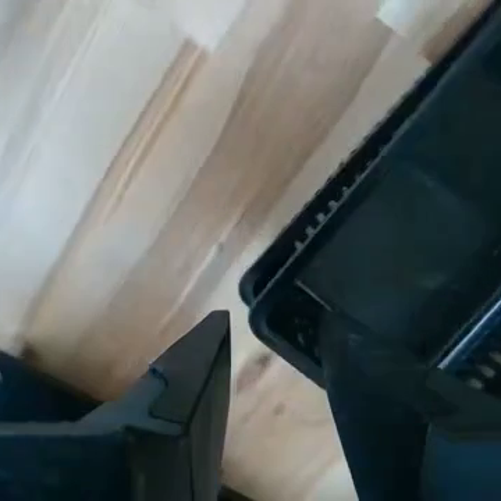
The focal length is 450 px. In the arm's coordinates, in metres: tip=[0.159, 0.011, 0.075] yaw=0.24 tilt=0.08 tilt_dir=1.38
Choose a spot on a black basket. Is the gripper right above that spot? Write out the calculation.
Black basket: at (482, 241)
Where the gripper would land: (257, 240)
Offset right in the image: about 0.100 m
Offset up in the image: about -0.001 m
Image right, in the arm's axes = (cos(yaw), sin(yaw)) = (cos(0.24), sin(0.24)) = (0.971, 0.238)
Image up, in the arm's axes = (-sin(yaw), cos(yaw)) = (-0.238, 0.971)
Move = offset right * image right + offset up * image up = 0.100 * (0.971, 0.238) + (-0.001) * (-0.238, 0.971) = (0.097, 0.023) m
Goal = tip + move = (0.159, 0.011) + (0.097, 0.023) = (0.256, 0.034) m
Distance to move = sqrt(0.097^2 + 0.023^2) = 0.100 m
Lined up (within 0.02 m)? 0.100 >= 0.02, so no
